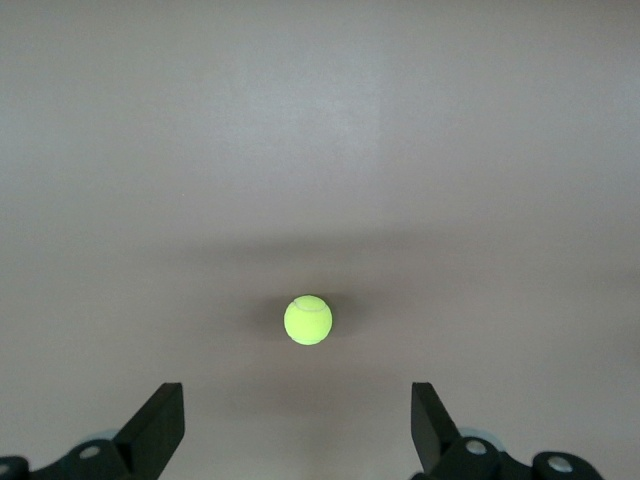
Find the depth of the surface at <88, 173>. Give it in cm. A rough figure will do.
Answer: 49 centimetres
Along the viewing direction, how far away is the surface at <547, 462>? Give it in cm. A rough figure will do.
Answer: 10 centimetres
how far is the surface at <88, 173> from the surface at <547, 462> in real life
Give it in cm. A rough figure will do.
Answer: 55 centimetres
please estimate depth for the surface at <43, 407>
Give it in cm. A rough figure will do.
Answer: 56 centimetres
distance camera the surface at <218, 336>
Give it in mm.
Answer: 546 millimetres
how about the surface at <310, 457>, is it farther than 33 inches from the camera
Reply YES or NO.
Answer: NO
